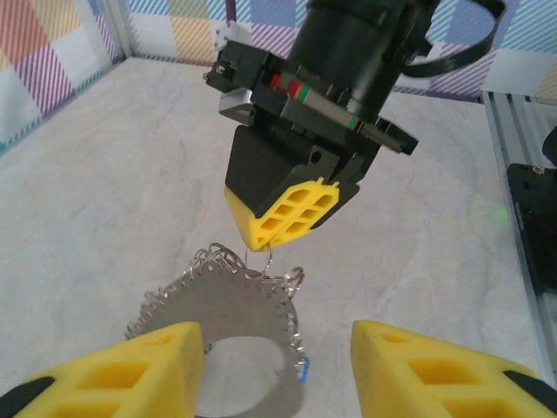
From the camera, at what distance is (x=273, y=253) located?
0.383 m

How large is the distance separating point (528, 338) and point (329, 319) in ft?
0.607

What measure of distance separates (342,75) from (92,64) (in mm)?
714

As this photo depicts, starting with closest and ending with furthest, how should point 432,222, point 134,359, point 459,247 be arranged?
point 134,359 < point 459,247 < point 432,222

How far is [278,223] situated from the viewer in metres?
0.186

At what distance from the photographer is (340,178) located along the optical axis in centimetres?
17.4

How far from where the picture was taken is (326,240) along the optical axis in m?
0.394

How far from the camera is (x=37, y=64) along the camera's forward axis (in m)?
0.577

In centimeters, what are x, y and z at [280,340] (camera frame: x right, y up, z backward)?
(0.4, -7.8, -20.5)

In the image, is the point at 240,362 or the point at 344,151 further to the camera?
the point at 240,362

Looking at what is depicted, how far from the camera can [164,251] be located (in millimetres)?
387

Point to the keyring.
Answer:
[226, 300]

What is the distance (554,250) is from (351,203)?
223mm

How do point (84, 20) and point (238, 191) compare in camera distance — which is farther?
point (84, 20)

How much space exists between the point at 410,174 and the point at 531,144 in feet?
0.685

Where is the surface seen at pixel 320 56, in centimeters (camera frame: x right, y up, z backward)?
(2.1, 6.9, -15.3)

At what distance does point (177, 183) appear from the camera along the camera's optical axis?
0.463 m

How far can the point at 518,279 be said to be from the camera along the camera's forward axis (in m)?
0.356
